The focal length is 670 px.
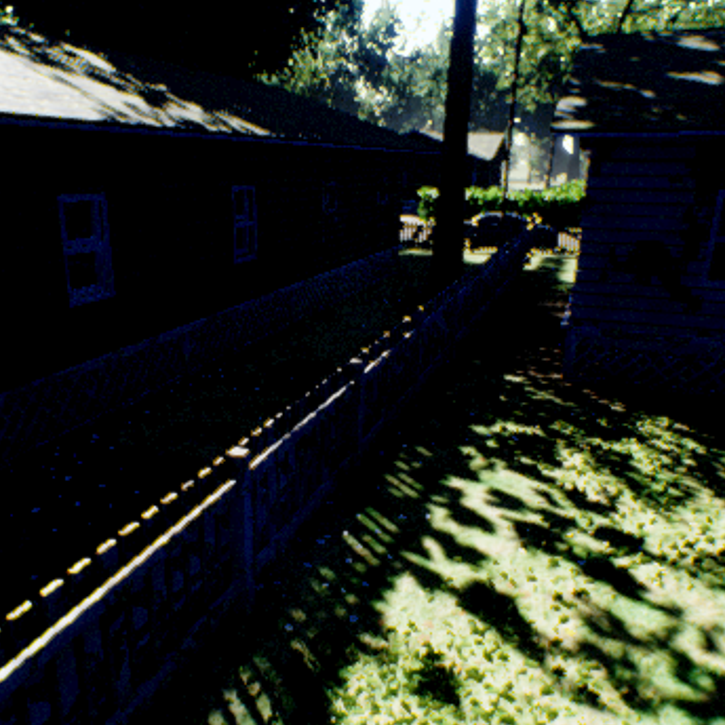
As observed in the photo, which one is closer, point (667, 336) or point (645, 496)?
point (645, 496)

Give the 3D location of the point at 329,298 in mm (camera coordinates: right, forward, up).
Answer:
(-1032, 20221, 1861)

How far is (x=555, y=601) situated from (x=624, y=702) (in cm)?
130

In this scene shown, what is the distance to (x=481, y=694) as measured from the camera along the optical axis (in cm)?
531

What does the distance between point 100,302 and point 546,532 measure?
7.33 metres

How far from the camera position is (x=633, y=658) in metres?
5.81

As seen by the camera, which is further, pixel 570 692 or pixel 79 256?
pixel 79 256

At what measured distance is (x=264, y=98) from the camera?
19.9 meters

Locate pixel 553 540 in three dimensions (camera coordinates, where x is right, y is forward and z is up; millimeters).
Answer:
(2111, 7604, -2013)

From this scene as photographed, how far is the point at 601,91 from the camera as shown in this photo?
494 inches

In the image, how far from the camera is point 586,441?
34.5 feet

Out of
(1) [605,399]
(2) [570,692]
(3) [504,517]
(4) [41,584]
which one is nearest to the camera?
(2) [570,692]

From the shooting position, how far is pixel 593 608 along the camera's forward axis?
255 inches

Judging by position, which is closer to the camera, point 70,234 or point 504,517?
point 504,517

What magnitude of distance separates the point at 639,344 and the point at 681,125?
12.9 feet

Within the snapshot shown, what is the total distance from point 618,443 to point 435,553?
4512mm

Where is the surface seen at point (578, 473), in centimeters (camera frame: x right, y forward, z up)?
(291, 933, -153)

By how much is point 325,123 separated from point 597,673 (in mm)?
16596

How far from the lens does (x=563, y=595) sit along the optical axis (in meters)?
6.65

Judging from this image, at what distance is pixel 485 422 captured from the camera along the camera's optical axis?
11.2m

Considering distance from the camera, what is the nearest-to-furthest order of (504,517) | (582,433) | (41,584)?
1. (41,584)
2. (504,517)
3. (582,433)

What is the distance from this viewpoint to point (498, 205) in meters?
48.3

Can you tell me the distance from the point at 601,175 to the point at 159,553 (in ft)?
34.5
